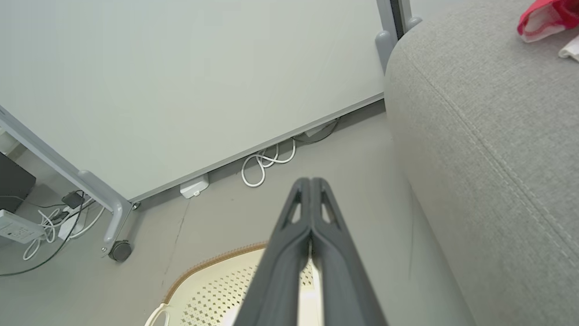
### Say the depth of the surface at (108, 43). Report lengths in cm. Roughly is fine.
67 centimeters.

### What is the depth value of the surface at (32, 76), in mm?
703 millimeters.

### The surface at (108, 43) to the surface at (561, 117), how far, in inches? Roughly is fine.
32 inches.

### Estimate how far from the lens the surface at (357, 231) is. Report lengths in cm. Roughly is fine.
60 centimeters.

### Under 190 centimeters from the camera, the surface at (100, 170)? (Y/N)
Y.

